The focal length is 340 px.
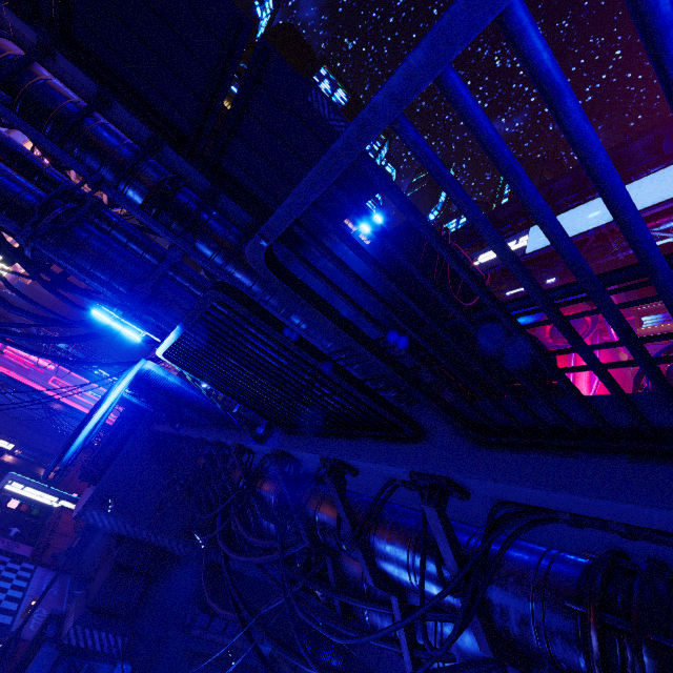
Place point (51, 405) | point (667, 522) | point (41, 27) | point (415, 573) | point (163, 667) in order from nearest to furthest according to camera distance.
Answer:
1. point (667, 522)
2. point (415, 573)
3. point (41, 27)
4. point (163, 667)
5. point (51, 405)

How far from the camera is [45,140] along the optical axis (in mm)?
8180

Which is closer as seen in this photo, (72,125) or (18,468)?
(72,125)

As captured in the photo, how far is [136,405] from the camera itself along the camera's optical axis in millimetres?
13125

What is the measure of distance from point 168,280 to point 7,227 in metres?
3.41

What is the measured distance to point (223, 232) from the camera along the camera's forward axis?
34.6ft

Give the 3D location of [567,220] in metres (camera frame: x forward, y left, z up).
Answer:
(30.70, -21.06, 10.60)

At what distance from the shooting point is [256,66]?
739cm

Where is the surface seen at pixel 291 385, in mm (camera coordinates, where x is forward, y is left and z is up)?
(3436, 456, -499)

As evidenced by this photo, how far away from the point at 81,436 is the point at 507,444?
5971 mm

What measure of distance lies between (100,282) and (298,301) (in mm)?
8451

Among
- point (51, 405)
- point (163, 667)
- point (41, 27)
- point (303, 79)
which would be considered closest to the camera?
point (303, 79)

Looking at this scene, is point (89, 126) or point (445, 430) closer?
point (445, 430)

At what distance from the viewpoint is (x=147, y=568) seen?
56.9 feet

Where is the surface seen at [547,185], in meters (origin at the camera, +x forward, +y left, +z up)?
(33.00, -20.68, 14.80)

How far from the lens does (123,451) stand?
673 inches

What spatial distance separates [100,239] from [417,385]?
31.8 ft

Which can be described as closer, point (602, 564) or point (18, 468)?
point (602, 564)

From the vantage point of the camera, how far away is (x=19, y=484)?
18672mm

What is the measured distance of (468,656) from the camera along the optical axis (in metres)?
3.68

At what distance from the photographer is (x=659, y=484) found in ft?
5.69

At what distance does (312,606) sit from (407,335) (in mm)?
4915

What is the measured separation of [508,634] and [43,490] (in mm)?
25133
